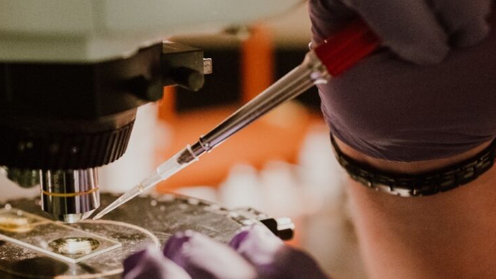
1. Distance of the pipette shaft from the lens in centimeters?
42.5 cm from the camera.
